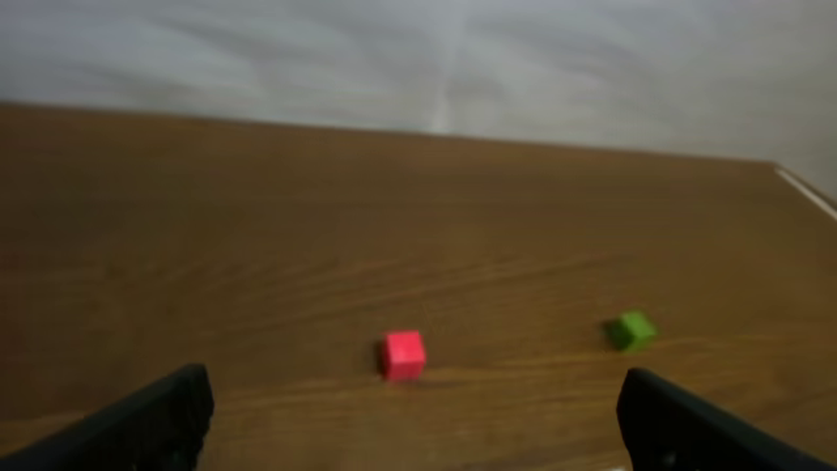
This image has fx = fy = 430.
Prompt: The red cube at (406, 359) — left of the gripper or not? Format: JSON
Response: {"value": true}

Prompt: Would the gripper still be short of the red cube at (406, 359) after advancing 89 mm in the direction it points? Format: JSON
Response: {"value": true}

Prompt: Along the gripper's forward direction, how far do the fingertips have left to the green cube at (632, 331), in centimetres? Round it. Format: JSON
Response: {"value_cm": 25}

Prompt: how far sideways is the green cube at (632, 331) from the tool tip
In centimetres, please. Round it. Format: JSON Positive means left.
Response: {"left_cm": -19}

